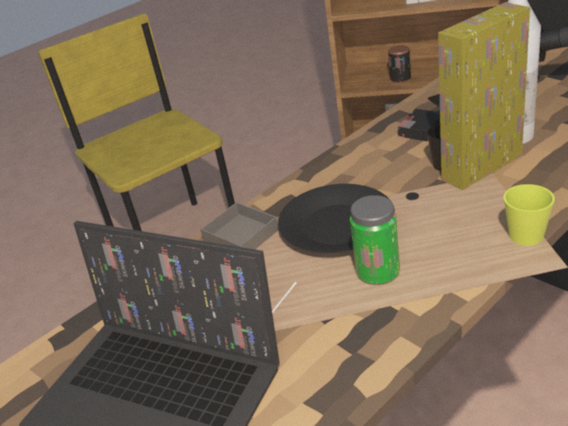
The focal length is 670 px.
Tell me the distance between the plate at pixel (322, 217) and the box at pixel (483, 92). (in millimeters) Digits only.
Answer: 365
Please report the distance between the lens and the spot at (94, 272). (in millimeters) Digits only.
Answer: 1043
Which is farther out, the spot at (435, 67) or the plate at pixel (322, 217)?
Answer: spot at (435, 67)
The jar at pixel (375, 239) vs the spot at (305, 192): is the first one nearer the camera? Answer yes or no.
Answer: yes
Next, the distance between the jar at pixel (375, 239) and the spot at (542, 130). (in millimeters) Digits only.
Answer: 587
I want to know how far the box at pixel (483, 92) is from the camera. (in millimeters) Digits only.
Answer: 1188
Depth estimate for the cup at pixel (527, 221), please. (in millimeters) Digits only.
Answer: 1078
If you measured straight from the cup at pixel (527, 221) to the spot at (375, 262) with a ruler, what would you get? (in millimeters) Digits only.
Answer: 254
